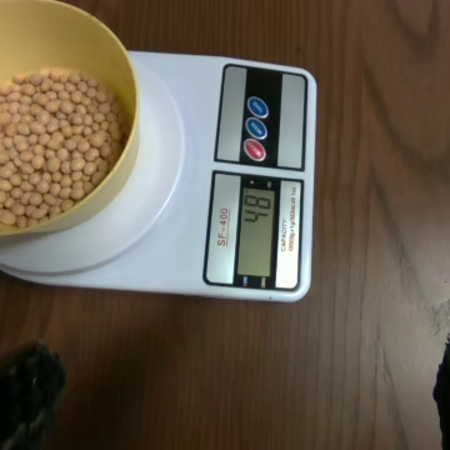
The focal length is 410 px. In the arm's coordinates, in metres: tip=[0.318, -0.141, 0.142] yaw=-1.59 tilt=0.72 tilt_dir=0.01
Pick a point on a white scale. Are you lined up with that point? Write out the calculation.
White scale: at (201, 231)
Spot straight below the gripper: (256, 347)
Gap right in the image ≈ -0.031 m
Gap up in the image ≈ 0.064 m
Image right, in the arm's axes = (cos(yaw), sin(yaw)) = (cos(-1.59), sin(-1.59)) = (-0.019, -1.000)
Image up, in the arm's axes = (-sin(yaw), cos(yaw)) = (1.000, -0.019)
Move = gap right * image right + gap up * image up = -0.031 * (-0.019, -1.000) + 0.064 * (1.000, -0.019) = (0.065, 0.030) m
New position = tip + move = (0.318, -0.141) + (0.065, 0.030) = (0.383, -0.111) m
Length of the move = sqrt(0.065^2 + 0.030^2) = 0.072 m
Lined up (within 0.02 m)? 0.072 >= 0.02, so no
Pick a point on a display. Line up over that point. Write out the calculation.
Display: at (256, 199)
Spot straight below the gripper: (256, 347)
Gap right in the image ≈ 0.000 m
Gap up in the image ≈ 0.086 m
Image right, in the arm's axes = (cos(yaw), sin(yaw)) = (cos(-1.59), sin(-1.59)) = (-0.019, -1.000)
Image up, in the arm's axes = (-sin(yaw), cos(yaw)) = (1.000, -0.019)
Move = gap right * image right + gap up * image up = 0.000 * (-0.019, -1.000) + 0.086 * (1.000, -0.019) = (0.086, -0.002) m
New position = tip + move = (0.318, -0.141) + (0.086, -0.002) = (0.404, -0.143) m
Length of the move = sqrt(0.086^2 + (-0.002)^2) = 0.086 m
Lined up before moving (within 0.02 m)? 0.086 >= 0.02, so no
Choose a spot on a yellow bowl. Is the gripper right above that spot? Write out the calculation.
Yellow bowl: at (6, 38)
Spot straight below the gripper: (256, 347)
Gap right in the image ≈ -0.131 m
Gap up in the image ≈ 0.156 m
Image right, in the arm's axes = (cos(yaw), sin(yaw)) = (cos(-1.59), sin(-1.59)) = (-0.019, -1.000)
Image up, in the arm's axes = (-sin(yaw), cos(yaw)) = (1.000, -0.019)
Move = gap right * image right + gap up * image up = -0.131 * (-0.019, -1.000) + 0.156 * (1.000, -0.019) = (0.158, 0.128) m
New position = tip + move = (0.318, -0.141) + (0.158, 0.128) = (0.476, -0.013) m
Length of the move = sqrt(0.158^2 + 0.128^2) = 0.203 m
Lined up (within 0.02 m)? 0.203 >= 0.02, so no
